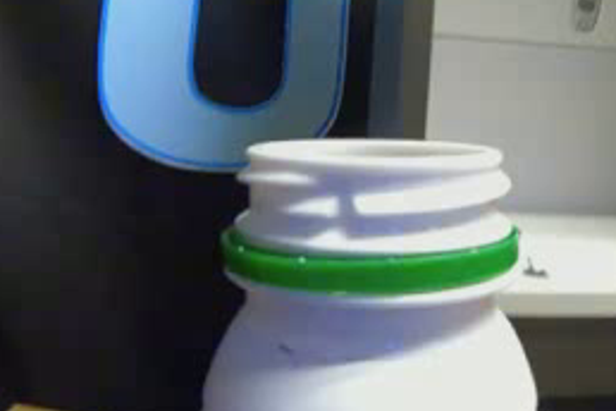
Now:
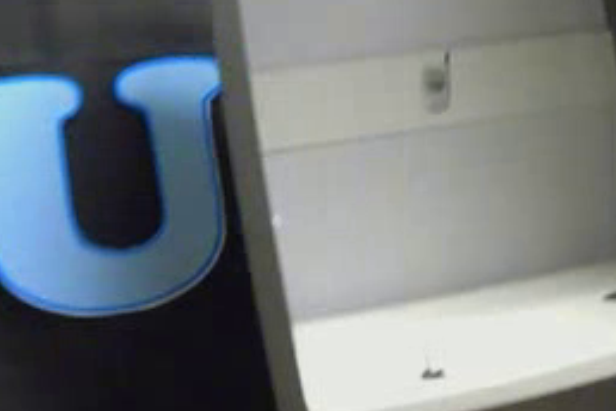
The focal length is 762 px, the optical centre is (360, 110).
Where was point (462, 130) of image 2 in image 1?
[602, 54]
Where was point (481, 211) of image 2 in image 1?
[601, 139]
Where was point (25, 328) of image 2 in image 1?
[118, 169]
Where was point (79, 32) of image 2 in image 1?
out of view
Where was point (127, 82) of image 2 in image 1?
out of view
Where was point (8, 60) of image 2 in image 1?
out of view
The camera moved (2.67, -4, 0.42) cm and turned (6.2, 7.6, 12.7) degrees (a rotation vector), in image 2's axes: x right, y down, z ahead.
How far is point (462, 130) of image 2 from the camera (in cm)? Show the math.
In image 1: (602, 54)
Lens distortion: too large to triangulate
Estimated depth ≈ 70.0 cm
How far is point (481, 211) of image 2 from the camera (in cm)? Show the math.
In image 1: (601, 139)
Lens distortion: too large to triangulate
Estimated depth ≈ 69.5 cm
